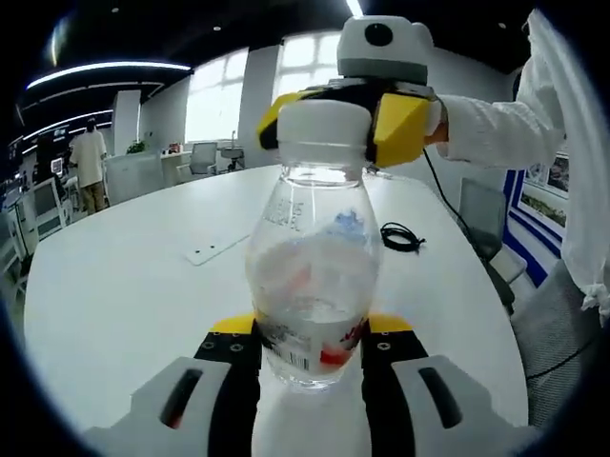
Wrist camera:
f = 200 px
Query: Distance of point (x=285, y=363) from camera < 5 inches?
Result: Yep.
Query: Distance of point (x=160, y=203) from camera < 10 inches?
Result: Nope.
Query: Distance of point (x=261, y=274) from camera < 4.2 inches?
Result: Yep.
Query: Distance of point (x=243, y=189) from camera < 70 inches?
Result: Yep.
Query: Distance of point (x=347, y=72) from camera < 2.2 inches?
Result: Nope.
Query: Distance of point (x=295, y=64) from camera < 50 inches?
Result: Nope.
